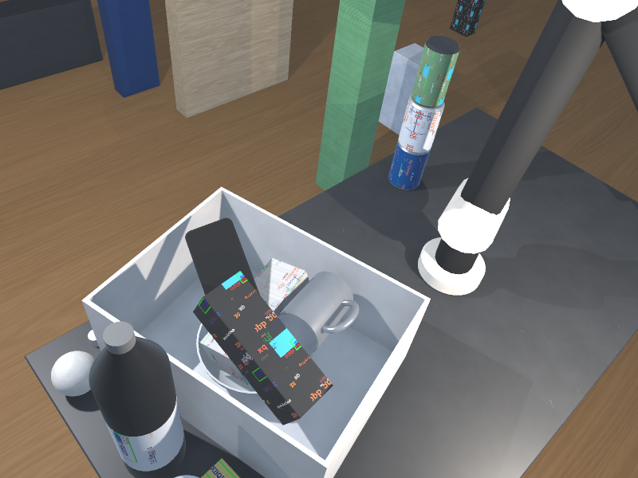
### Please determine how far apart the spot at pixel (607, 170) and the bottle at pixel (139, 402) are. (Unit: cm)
It's about 264.4cm.

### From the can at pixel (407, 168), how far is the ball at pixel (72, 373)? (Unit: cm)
approx 76.8cm

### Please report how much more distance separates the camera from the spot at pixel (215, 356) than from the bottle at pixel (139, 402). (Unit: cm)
That's about 21.1cm.

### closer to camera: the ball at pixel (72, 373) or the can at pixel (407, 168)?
The ball, it seems.

